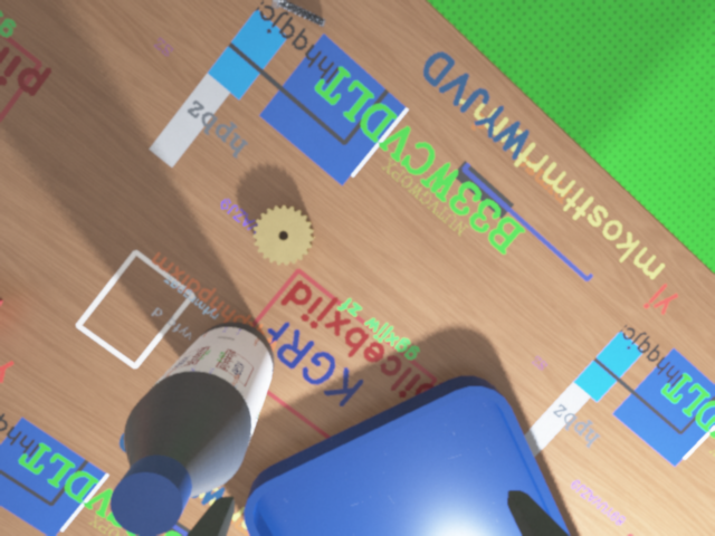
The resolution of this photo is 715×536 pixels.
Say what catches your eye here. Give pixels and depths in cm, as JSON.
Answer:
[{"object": "bolt", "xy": [298, 11], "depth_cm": 32.0}, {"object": "bottle", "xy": [192, 427], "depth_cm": 22.4}, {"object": "gear", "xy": [274, 239], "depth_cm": 33.7}]

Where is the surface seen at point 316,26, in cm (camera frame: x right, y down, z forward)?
(-2.9, -17.3, 32.8)

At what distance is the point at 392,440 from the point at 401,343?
0.082 metres

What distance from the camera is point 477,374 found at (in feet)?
1.232

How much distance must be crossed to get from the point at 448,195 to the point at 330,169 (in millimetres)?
93

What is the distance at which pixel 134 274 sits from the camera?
0.349 meters

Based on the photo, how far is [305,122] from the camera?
1.109 feet

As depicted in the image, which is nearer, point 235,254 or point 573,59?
point 235,254

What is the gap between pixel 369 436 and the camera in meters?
0.356

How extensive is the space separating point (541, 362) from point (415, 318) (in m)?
0.112

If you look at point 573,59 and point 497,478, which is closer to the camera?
point 497,478

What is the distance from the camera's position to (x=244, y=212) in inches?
13.61

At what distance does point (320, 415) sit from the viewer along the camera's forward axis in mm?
374

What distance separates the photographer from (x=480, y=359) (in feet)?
1.226

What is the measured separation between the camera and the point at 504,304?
1.206 ft

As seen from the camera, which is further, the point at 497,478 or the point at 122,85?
the point at 497,478

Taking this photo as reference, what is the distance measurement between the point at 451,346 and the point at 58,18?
1.224 feet

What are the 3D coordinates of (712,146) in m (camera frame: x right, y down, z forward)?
(0.995, -0.340, 1.289)
